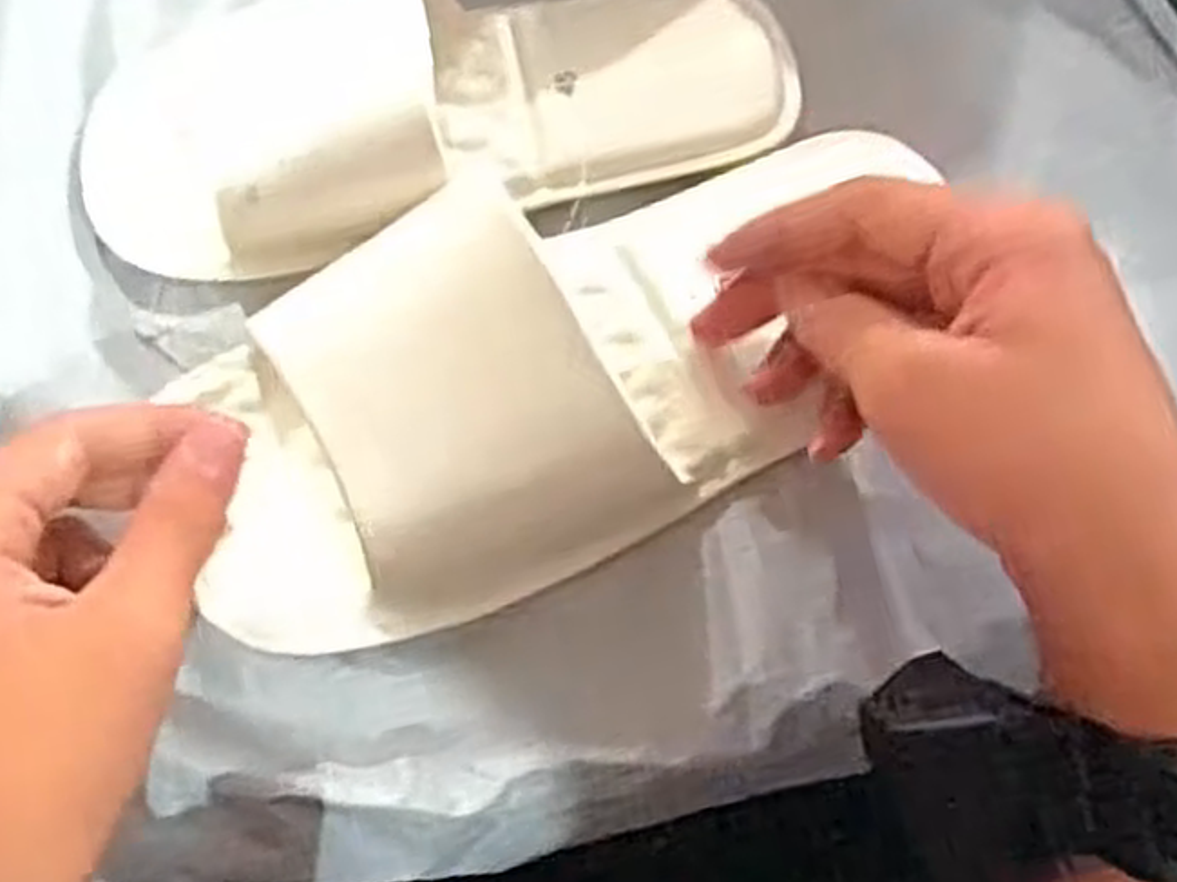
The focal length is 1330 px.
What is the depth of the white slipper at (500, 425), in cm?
38.7
